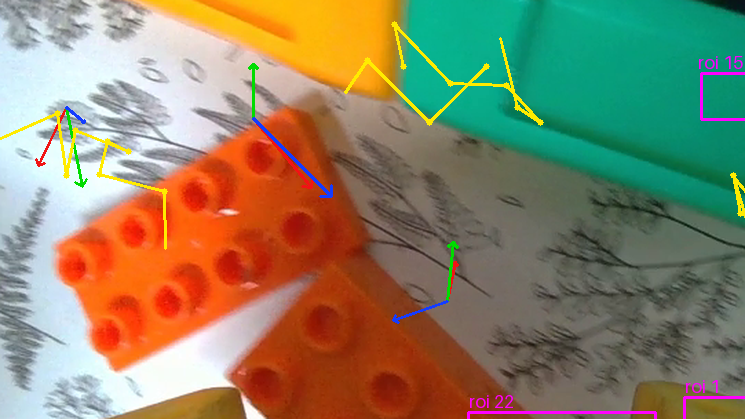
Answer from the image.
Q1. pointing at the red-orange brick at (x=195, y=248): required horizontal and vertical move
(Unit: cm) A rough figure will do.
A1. Lining the jaws up with the red-orange brick at (x=195, y=248) requires a translation of 5 cm to the left and 2 cm up.

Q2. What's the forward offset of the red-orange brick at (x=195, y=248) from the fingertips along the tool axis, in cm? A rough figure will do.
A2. The fingertips would draw level with the red-orange brick at (x=195, y=248) after a forward move of 3 cm.

